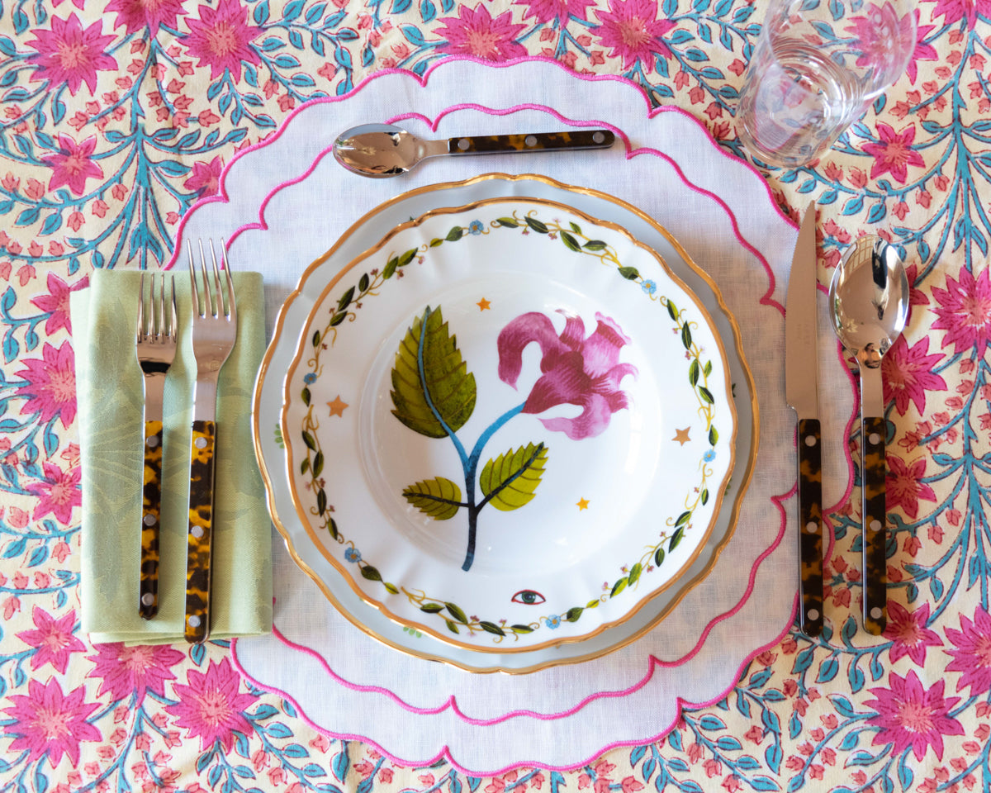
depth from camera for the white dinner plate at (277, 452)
approximately 46 cm
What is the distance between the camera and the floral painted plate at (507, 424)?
approximately 48 cm
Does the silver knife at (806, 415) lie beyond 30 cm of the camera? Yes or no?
yes
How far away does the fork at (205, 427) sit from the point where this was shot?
approximately 47 cm
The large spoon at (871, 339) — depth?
approximately 49 cm
